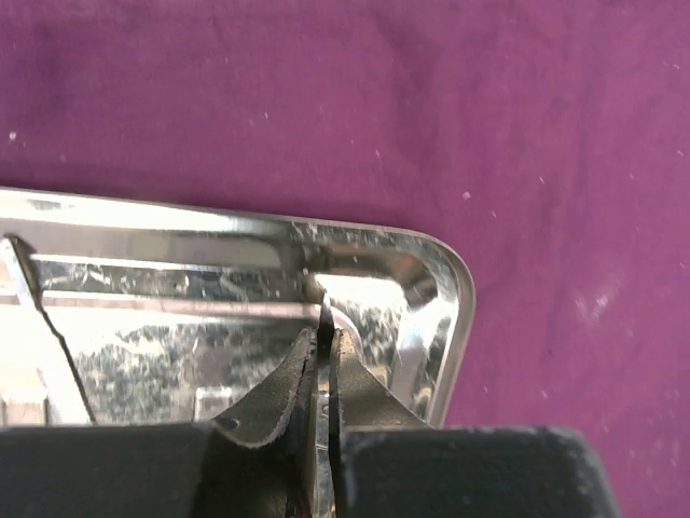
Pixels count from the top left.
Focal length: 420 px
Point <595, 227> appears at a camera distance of 0.177 m.
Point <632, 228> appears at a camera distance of 0.183 m.
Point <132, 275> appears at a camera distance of 0.135 m.
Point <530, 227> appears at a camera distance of 0.168 m.
